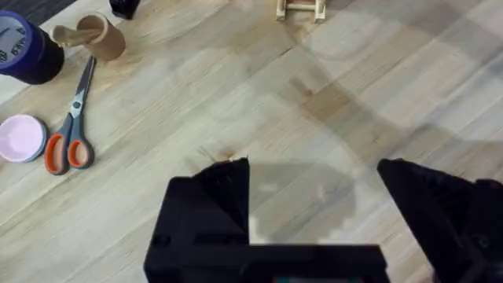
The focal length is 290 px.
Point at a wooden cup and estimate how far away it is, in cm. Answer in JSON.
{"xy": [98, 35], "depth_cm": 46.0}
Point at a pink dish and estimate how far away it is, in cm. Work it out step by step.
Location: (23, 138)
Opposite edges: (25, 114), (25, 162)
Span in the image = 162 - 114 = 48 px
Real span ≈ 8.1 cm
Depth = focal length * real span / span in the image = 290 * 8.1 / 48 = 48.9 cm
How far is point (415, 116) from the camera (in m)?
0.470
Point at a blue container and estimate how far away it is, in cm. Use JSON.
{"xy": [23, 47], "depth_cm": 43.7}
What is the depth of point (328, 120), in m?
0.475
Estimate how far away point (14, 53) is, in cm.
44.3
